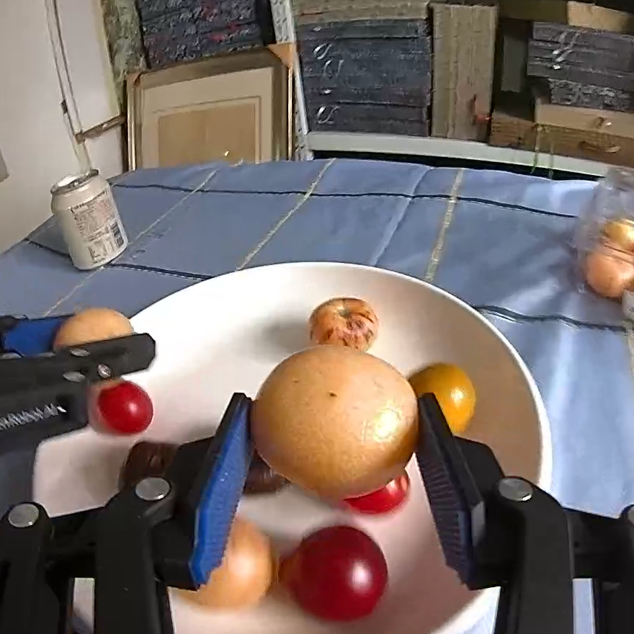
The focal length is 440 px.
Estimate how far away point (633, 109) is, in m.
0.882
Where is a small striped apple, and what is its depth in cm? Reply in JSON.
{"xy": [343, 324], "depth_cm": 24.5}
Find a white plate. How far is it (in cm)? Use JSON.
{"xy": [224, 326], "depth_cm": 28.8}
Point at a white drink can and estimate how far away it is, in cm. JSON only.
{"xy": [91, 220], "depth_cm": 37.5}
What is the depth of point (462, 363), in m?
0.235
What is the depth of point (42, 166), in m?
1.182
